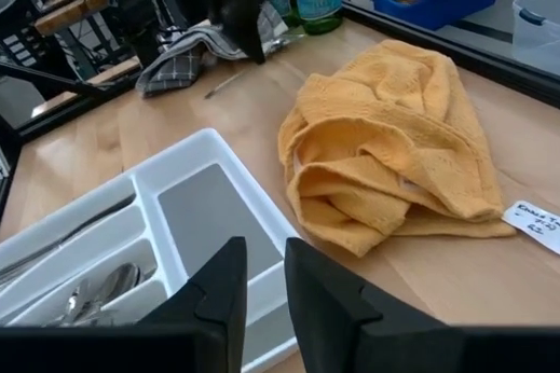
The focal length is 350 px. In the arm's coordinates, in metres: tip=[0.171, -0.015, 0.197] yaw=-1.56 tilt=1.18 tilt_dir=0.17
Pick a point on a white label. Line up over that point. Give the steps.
White label: pixel (554, 231)
Where the gripper would land: below the picture
Gap right in the picture ≈ 0.185 m
Gap up in the picture ≈ 0.115 m
Picture right, in the arm's axes = (cos(yaw), sin(yaw)) = (cos(-1.56), sin(-1.56)) = (0.011, -1.000)
Picture up, in the arm's axes = (-sin(yaw), cos(yaw)) = (1.000, 0.011)
Move = gap right × picture right + gap up × picture up = 0.185 × (0.011, -1.000) + 0.115 × (1.000, 0.011) = (0.117, -0.184) m
Goal = tip + move = (0.171, -0.015) + (0.117, -0.184) = (0.288, -0.199) m
Length of the move = √(0.117² + (-0.184)²) = 0.218 m
Lined up to begin with (within 0.02 m)? 0.218 ≥ 0.02, so no
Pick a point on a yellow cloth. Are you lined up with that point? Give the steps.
Yellow cloth: pixel (385, 156)
Where the gripper would land: below the picture
Gap right in the picture ≈ 0.081 m
Gap up in the picture ≈ 0.188 m
Picture right, in the arm's axes = (cos(yaw), sin(yaw)) = (cos(-1.56), sin(-1.56)) = (0.011, -1.000)
Picture up, in the arm's axes = (-sin(yaw), cos(yaw)) = (1.000, 0.011)
Move = gap right × picture right + gap up × picture up = 0.081 × (0.011, -1.000) + 0.188 × (1.000, 0.011) = (0.189, -0.079) m
Goal = tip + move = (0.171, -0.015) + (0.189, -0.079) = (0.360, -0.094) m
Length of the move = √(0.189² + (-0.079)²) = 0.205 m
Lined up (within 0.02 m)? 0.205 ≥ 0.02, so no
